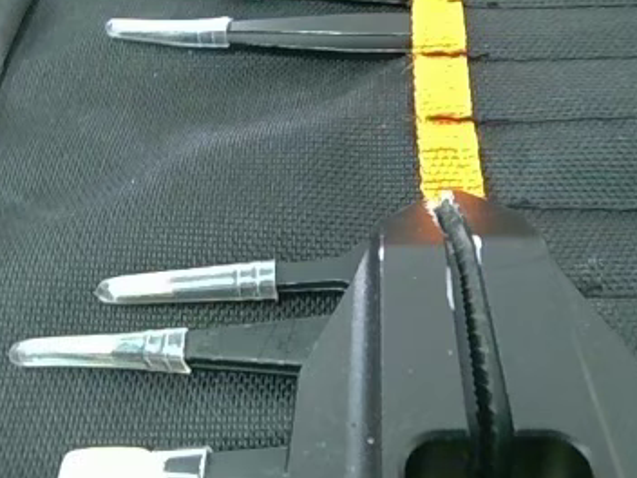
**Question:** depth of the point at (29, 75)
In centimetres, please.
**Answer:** 15.1 centimetres, roughly.

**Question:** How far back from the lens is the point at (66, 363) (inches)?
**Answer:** Somewhere near 4.5 inches.

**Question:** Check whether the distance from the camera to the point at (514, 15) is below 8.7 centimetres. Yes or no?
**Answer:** no

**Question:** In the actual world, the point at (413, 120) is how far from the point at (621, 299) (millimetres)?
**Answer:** Around 49 millimetres.

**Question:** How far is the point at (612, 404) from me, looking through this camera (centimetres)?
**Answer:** I'd estimate 6.0 centimetres.

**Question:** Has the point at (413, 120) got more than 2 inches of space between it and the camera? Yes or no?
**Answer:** yes

